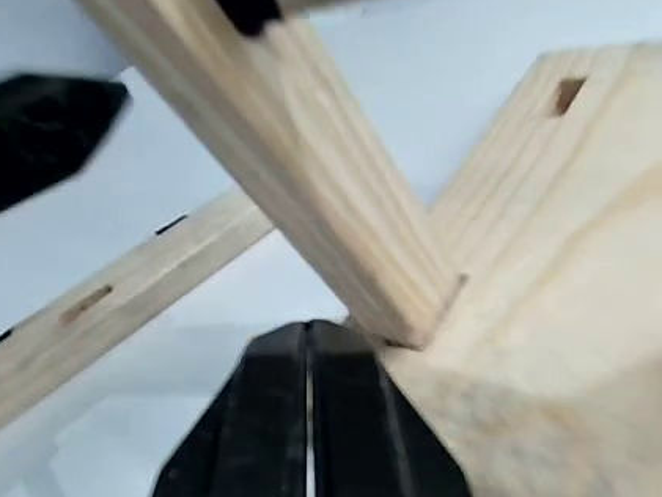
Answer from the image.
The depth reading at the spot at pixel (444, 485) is 0.060 metres.
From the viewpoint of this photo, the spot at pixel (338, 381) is 0.071 metres away.
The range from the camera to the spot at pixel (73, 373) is 0.224 metres.
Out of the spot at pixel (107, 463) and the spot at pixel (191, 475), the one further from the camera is the spot at pixel (107, 463).
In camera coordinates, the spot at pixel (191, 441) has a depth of 0.063 metres.
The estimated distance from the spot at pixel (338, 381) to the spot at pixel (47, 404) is 0.205 metres.
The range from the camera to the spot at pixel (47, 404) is 0.212 metres.
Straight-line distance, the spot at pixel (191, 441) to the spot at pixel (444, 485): 0.035 metres.
